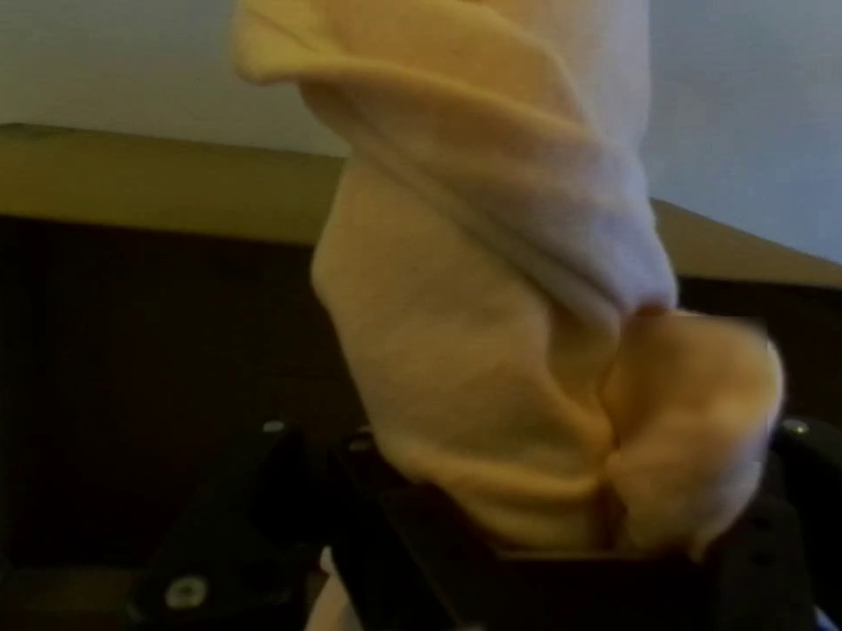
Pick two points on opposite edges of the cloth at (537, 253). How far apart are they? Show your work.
Physical size ≈ 5.5 cm
Edge pixels: (335, 328), (651, 211)
Size in pixels = sqrt((651 - 335)^2 + (328 - 211)^2) = 337 px
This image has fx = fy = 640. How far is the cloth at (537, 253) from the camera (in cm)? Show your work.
Distance = focal length * physical size / size in pixels = 640 * 5.5 / 337 = 10.4 cm
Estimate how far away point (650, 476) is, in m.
0.098
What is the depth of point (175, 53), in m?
0.442
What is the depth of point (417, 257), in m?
0.101
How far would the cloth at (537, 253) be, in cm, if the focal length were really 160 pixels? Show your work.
Distance = focal length * physical size / size in pixels = 160 * 5.5 / 337 = 2.6 cm
